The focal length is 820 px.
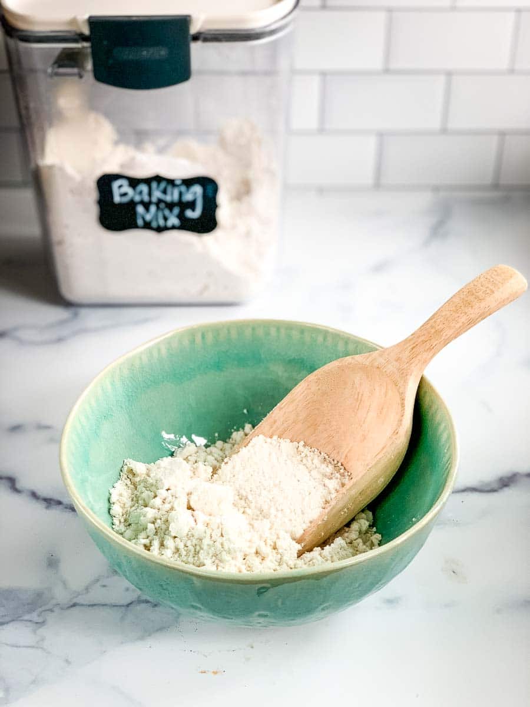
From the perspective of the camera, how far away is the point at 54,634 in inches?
20.9

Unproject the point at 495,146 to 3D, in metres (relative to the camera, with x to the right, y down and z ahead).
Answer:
(0.28, -0.25, 0.99)

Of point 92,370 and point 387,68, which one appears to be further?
point 387,68

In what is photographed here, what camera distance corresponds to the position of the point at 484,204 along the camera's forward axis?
3.32 ft

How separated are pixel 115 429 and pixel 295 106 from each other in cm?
51

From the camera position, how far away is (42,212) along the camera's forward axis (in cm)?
78

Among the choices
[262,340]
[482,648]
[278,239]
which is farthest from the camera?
[278,239]

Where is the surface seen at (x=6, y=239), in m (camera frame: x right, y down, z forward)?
(-0.30, -0.13, 0.95)

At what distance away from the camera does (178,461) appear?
1.96 feet

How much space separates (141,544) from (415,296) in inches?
17.9

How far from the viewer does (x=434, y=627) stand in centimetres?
54

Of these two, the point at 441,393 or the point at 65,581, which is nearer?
the point at 65,581

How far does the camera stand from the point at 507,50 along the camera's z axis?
932mm

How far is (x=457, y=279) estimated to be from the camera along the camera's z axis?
0.89m

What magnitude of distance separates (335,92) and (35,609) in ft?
2.18

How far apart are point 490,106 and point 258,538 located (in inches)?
25.7

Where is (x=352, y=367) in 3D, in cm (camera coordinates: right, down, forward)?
(6, 1, 60)

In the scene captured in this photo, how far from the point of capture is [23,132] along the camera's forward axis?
0.76m

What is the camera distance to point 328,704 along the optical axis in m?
0.49

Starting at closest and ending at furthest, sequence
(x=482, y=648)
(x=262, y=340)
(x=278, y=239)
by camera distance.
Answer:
1. (x=482, y=648)
2. (x=262, y=340)
3. (x=278, y=239)

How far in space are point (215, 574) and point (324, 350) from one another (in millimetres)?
254

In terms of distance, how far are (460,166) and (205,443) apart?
0.54m

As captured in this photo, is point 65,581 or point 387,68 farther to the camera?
point 387,68
